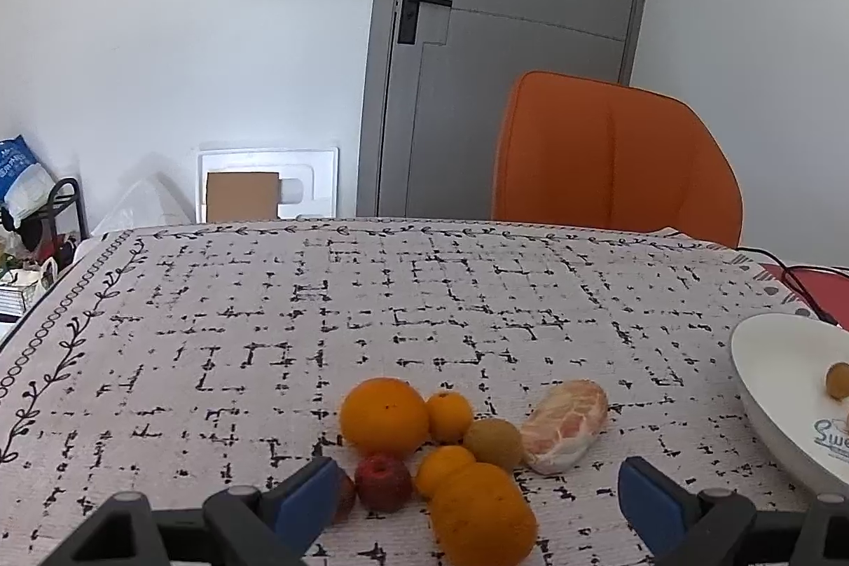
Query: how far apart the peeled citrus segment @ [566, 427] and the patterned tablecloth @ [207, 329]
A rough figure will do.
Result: Close to 22 cm.
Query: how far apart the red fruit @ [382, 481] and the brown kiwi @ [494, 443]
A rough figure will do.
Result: Close to 5 cm.
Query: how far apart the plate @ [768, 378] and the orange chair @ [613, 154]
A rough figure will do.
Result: Close to 59 cm.
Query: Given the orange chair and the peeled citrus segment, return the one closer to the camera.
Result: The peeled citrus segment sits closer.
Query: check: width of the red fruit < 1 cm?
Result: no
